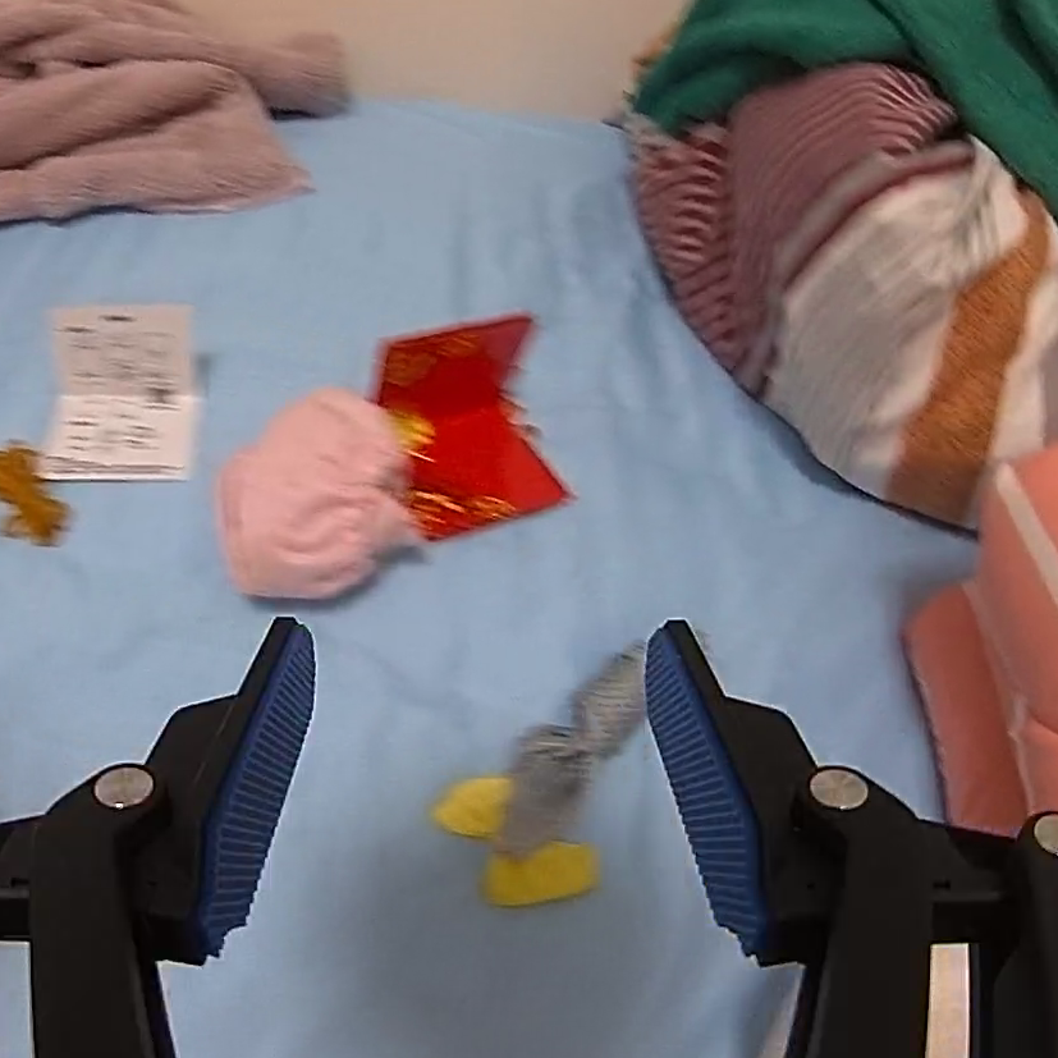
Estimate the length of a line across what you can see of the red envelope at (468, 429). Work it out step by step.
True span ≈ 10.2 cm
Edges: (447, 329), (489, 524)
Span in pixels = √((489 - 447)² + (524 - 329)²) = 199 px
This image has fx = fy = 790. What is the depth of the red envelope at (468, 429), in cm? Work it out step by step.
Depth = focal length × true span / span in pixels = 790 × 10.2 / 199 = 40.5 cm
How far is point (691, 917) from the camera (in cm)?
27.6
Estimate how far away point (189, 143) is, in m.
0.59
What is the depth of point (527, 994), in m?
0.25
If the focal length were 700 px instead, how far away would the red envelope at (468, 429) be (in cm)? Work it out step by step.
Depth = focal length × true span / span in pixels = 700 × 10.2 / 199 = 35.9 cm
